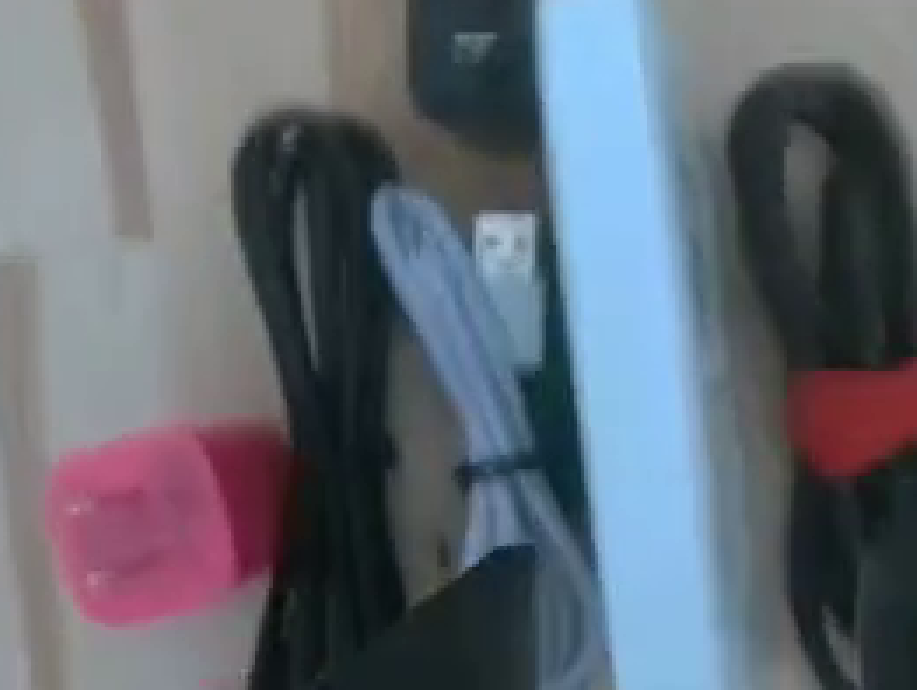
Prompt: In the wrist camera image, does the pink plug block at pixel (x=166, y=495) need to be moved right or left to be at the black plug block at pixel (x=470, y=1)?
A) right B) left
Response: A)

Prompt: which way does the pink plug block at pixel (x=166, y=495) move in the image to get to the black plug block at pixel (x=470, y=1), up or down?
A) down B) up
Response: B)

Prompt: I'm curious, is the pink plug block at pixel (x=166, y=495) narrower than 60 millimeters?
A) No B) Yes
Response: B)

